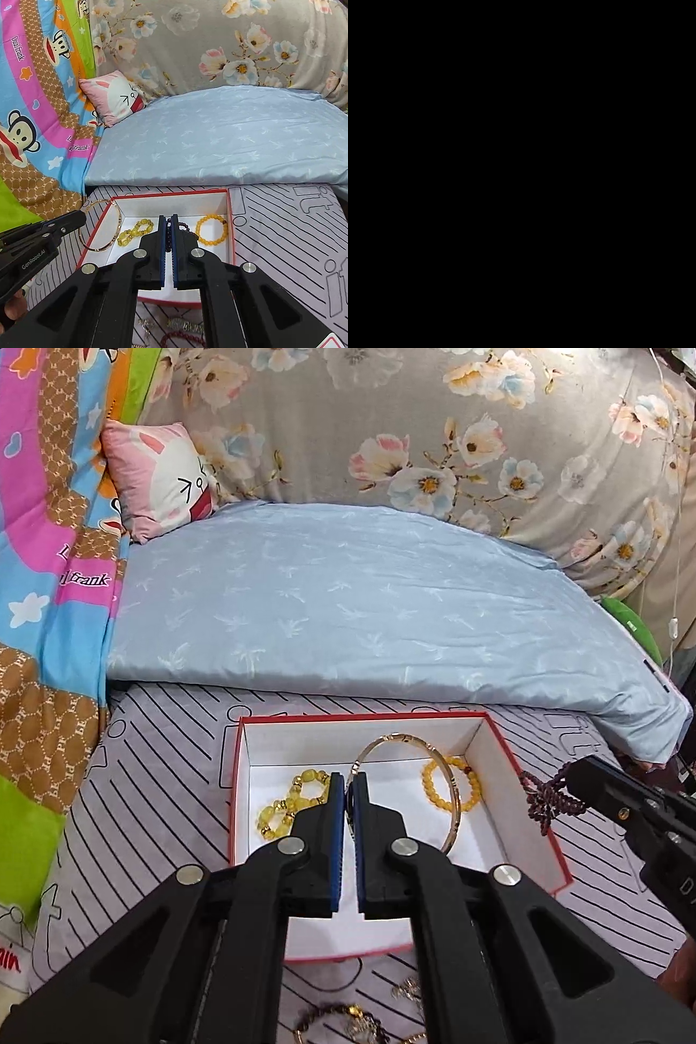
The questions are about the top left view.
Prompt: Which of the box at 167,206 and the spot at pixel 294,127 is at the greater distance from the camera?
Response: spot at pixel 294,127

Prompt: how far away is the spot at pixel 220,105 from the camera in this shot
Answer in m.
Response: 0.735

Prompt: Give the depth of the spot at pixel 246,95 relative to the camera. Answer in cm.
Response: 79.3

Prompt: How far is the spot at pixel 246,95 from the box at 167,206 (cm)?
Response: 81.2

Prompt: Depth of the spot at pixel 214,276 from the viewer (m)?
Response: 0.059

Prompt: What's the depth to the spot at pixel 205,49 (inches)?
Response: 29.9

